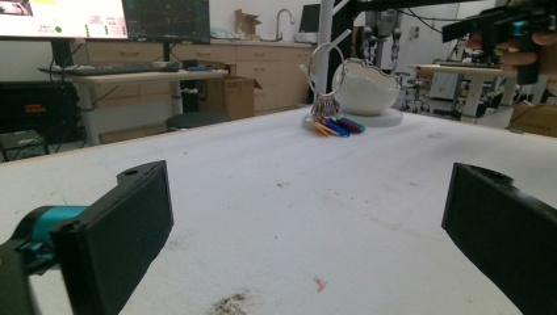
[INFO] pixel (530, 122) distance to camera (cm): 239
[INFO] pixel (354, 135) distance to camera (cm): 49
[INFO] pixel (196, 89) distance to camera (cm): 206
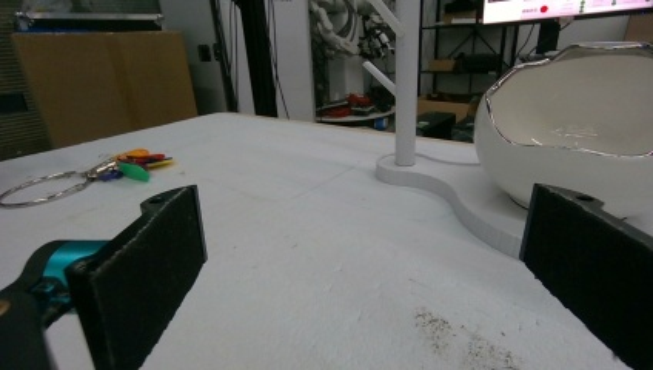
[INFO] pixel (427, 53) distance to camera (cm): 333
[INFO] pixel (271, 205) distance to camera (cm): 30
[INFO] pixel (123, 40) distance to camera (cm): 167
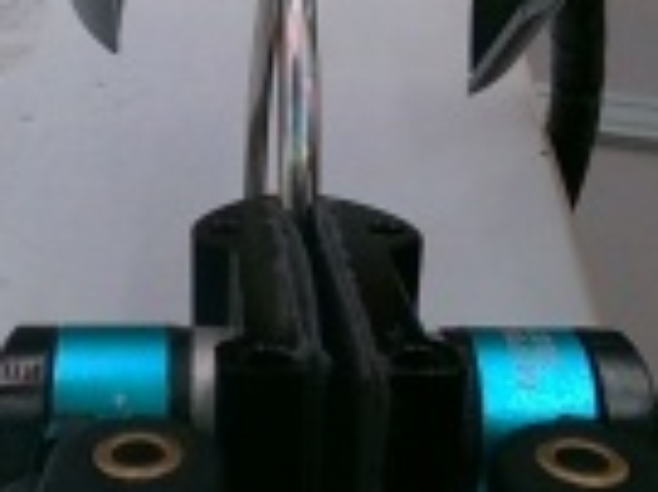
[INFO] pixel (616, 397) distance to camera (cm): 9
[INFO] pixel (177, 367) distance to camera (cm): 9
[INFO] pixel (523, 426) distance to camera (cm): 9
